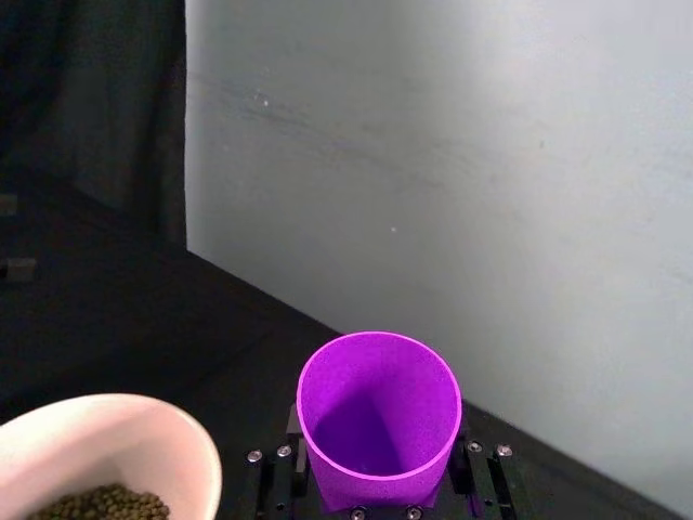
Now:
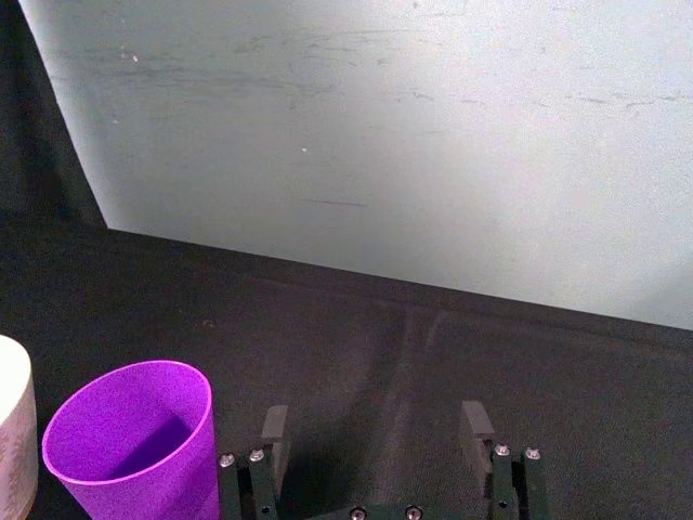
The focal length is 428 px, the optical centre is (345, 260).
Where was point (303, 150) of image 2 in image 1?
[394, 229]
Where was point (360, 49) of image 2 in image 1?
[477, 163]
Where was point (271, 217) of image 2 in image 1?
[341, 275]
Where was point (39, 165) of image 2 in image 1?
[149, 168]
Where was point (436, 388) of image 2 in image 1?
out of view
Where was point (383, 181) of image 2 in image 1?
[460, 280]
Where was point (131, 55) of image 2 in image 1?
[263, 99]
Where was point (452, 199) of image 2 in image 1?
[519, 317]
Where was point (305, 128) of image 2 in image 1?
[402, 211]
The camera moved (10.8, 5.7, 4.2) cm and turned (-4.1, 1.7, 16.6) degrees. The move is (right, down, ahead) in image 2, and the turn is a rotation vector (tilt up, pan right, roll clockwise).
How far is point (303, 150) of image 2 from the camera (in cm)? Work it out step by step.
In image 1: (394, 229)
Lens distortion: small
Without the rotation = (394, 229) rotated by (4.1, -1.7, -16.6) degrees = (366, 188)
Shift in x = 366 - 303 = 63 px
Pixels from centre = 366 - 345 = 21 px
Depth = (focal length * move right - pixels from centre * move ahead) / shift = (428 * 10.8 - 21 * 4.2) / 63 = (4622.4 - 88.2) / 63 = 4534.2 / 63 = 72.0 cm
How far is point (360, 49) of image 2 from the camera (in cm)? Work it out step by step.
In image 1: (477, 163)
Lens distortion: small
Without the rotation = (477, 163) rotated by (4.1, -1.7, -16.6) degrees = (428, 99)
Shift in x = 428 - 360 = 68 px
Pixels from centre = 428 - 345 = 83 px
Depth = (focal length * move right - pixels from centre * move ahead) / shift = (428 * 10.8 - 83 * 4.2) / 68 = (4622.4 - 348.6) / 68 = 4273.8 / 68 = 62.9 cm
